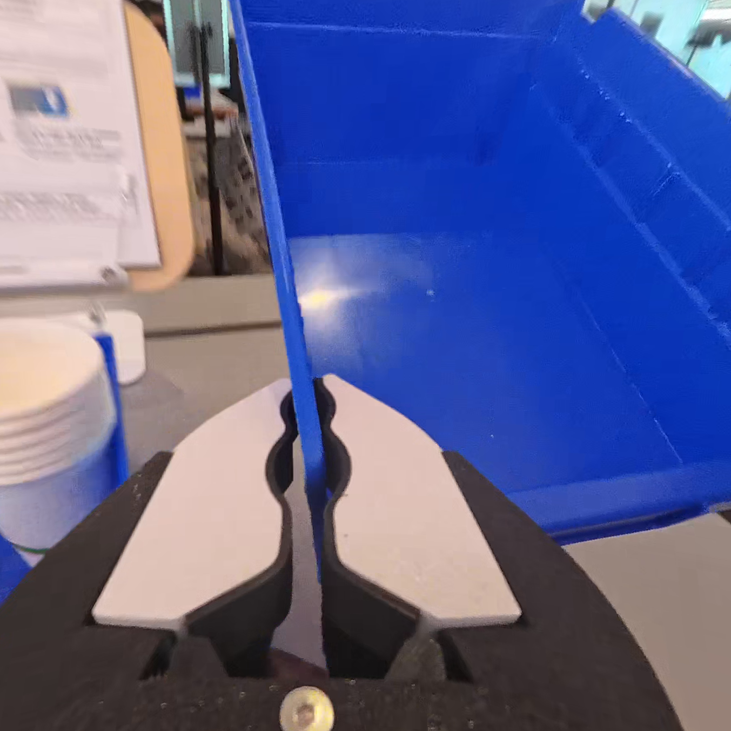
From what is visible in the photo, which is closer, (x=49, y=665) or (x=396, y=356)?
(x=49, y=665)

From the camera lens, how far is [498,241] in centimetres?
30.3

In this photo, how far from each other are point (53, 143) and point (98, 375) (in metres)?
0.25

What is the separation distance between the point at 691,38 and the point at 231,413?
15.989ft

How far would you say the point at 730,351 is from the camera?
21.4cm

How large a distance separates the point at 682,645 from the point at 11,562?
18.01 inches

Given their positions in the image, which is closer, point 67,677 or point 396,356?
point 67,677

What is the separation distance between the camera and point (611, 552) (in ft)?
1.17

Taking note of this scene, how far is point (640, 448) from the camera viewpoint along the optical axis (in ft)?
0.76

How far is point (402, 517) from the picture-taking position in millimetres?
78

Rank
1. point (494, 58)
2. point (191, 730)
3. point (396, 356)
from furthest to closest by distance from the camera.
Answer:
point (494, 58), point (396, 356), point (191, 730)

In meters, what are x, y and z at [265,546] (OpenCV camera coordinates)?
(-0.017, 0.031, 0.069)

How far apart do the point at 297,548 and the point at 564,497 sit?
0.22 metres

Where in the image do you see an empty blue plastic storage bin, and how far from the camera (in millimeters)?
[496,343], 255 millimeters

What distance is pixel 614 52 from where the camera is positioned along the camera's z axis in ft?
0.88

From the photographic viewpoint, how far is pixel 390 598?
0.206 feet

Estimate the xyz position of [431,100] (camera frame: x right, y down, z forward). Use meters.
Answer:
(0.039, -0.168, 0.314)

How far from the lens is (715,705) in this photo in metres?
0.27
